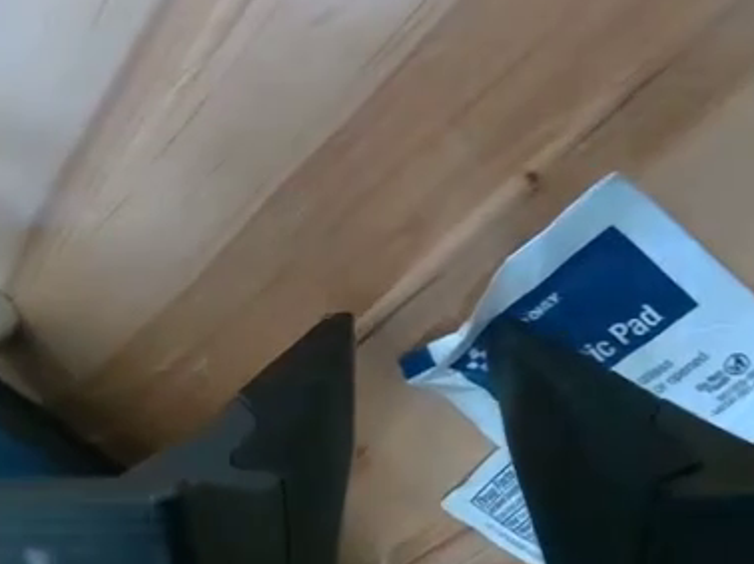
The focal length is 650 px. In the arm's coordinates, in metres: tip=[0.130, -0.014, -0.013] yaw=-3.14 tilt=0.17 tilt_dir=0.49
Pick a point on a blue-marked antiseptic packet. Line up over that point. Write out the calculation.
Blue-marked antiseptic packet: pixel (615, 283)
Going straight down, the gripper lands at: (440, 329)
Gap right in the picture ~ 0.029 m
Gap up in the picture ~ 0.011 m
Picture right, in the arm's axes = (cos(yaw), sin(yaw)) = (cos(-3.14), sin(-3.14)) = (-1.000, -0.002)
Picture up, in the arm's axes = (-sin(yaw), cos(yaw)) = (0.002, -1.000)
Move = gap right * picture right + gap up * picture up = 0.029 * (-1.000, -0.002) + 0.011 * (0.002, -1.000) = (-0.029, -0.011) m
Target = tip + move = (0.130, -0.014) + (-0.029, -0.011) = (0.101, -0.025) m
Length of the move = sqrt((-0.029)**2 + (-0.011)**2) = 0.031 m
Lined up before the move (within 0.02 m)? 0.031 >= 0.02, so no
